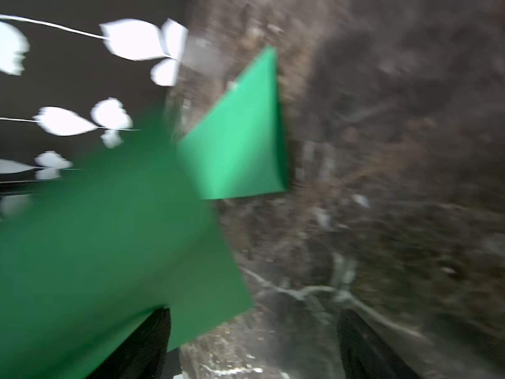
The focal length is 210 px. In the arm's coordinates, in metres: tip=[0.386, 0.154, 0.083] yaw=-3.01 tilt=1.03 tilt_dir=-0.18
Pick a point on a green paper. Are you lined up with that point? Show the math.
Green paper: pixel (233, 154)
Going straight down, the gripper lands at: (350, 269)
Offset right in the picture ≈ -0.144 m
Offset up in the picture ≈ 0.062 m
Picture right, in the arm's axes = (cos(yaw), sin(yaw)) = (cos(-3.01), sin(-3.01)) = (-0.991, -0.131)
Picture up, in the arm's axes = (-sin(yaw), cos(yaw)) = (0.131, -0.991)
Move = offset right * picture right + offset up * picture up = -0.144 * (-0.991, -0.131) + 0.062 * (0.131, -0.991) = (0.151, -0.043) m
New position = tip + move = (0.386, 0.154) + (0.151, -0.043) = (0.537, 0.111) m
Length of the move = sqrt(0.151^2 + (-0.043)^2) = 0.157 m
Lined up (within 0.02 m)? 0.157 >= 0.02, so no
